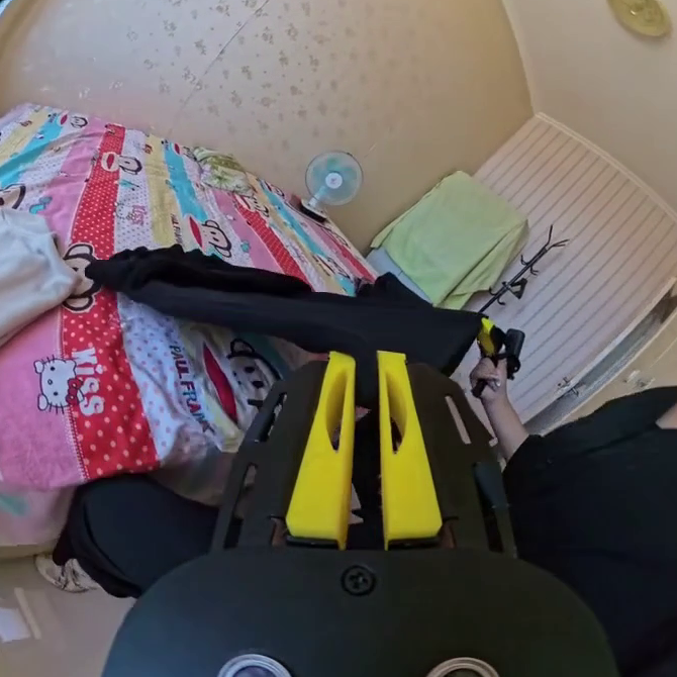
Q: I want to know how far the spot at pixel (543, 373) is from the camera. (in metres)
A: Maybe 2.314 metres.
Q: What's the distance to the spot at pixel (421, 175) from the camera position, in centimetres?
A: Looks like 247.9 centimetres.
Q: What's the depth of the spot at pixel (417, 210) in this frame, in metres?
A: The depth is 2.687 metres.
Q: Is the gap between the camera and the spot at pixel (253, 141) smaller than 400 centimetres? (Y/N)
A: Y.
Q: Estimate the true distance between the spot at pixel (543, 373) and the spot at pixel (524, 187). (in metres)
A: Roughly 1.935 metres.
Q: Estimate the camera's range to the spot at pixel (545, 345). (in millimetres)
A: Somewhere near 2300 millimetres.
